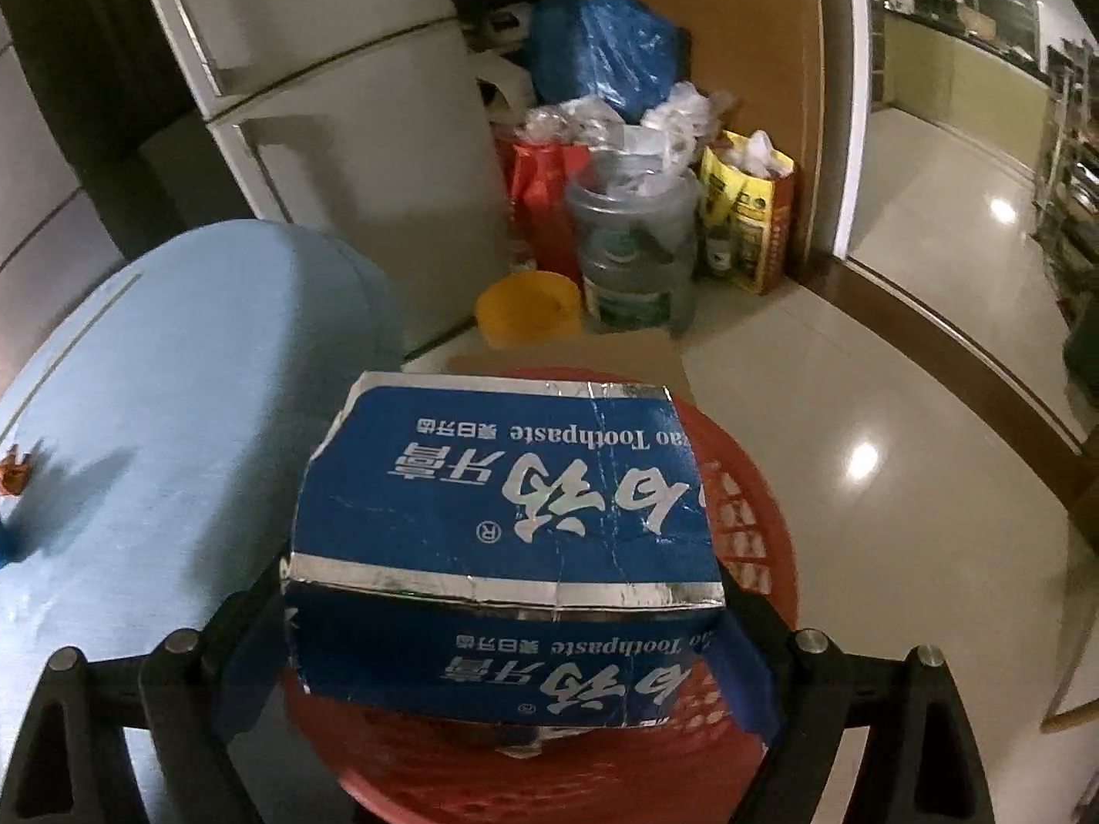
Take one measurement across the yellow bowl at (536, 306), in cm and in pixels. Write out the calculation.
Actual size ≈ 19.6 cm
Edge pixels: (475, 316), (580, 298)
Size in the image = √((580 - 475)² + (316 - 298)²) = 107 px
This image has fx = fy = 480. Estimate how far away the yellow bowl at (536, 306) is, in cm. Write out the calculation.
Distance from the camera = focal length × actual size / size in the image = 480 × 19.6 / 107 = 87.9 cm
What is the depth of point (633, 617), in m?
0.078
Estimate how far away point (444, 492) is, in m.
0.095
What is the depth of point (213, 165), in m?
1.111
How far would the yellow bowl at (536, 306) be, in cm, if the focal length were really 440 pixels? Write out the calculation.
Distance from the camera = focal length × actual size / size in the image = 440 × 19.6 / 107 = 80.6 cm
